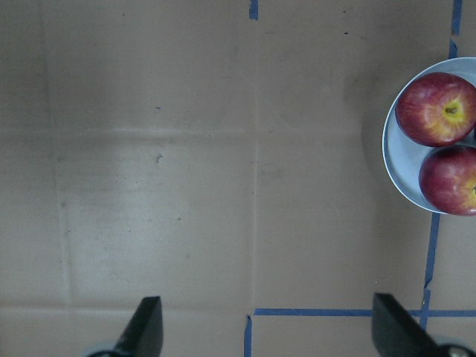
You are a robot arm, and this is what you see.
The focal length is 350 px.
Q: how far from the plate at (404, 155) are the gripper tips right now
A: That's about 32.0cm.
